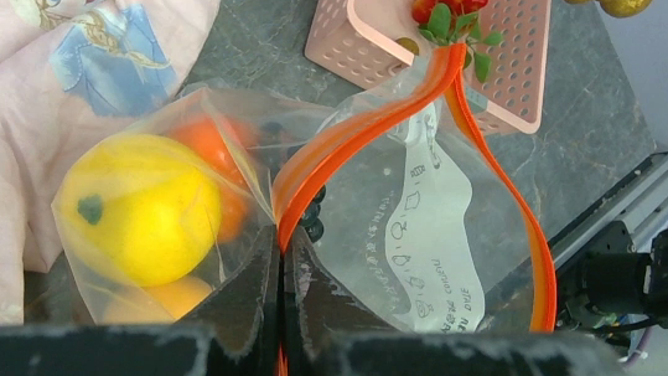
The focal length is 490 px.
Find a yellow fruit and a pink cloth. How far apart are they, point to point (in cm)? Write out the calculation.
Yellow fruit: pixel (138, 209), depth ≈ 24.6 cm
Pink cloth: pixel (39, 32), depth ≈ 30.8 cm
Gap in the image plane ≈ 13.7 cm
Depth gap = 30.8 - 24.6 = 6.2 cm
Total distance = √(gap in the image plane² + depth gap²) = √(13.7² + 6.2²) = 15.0 cm
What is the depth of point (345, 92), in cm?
43.2
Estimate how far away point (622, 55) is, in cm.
67.9
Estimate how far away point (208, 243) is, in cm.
26.6
